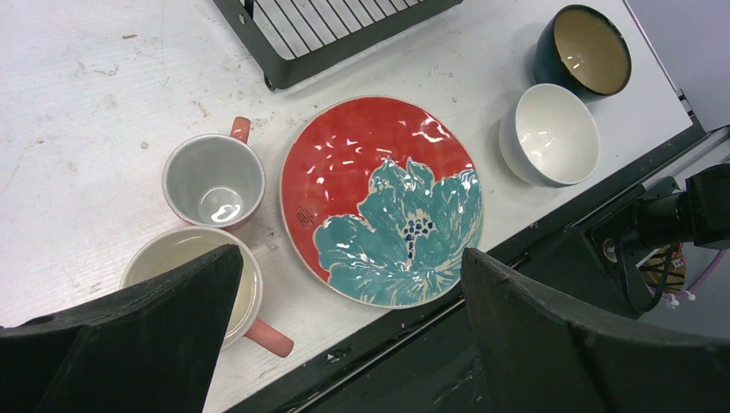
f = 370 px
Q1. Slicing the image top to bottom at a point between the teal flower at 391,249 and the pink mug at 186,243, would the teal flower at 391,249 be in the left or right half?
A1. right

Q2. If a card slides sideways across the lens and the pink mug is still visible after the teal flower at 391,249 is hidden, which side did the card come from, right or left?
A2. right

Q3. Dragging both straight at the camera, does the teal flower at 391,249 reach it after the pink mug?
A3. yes

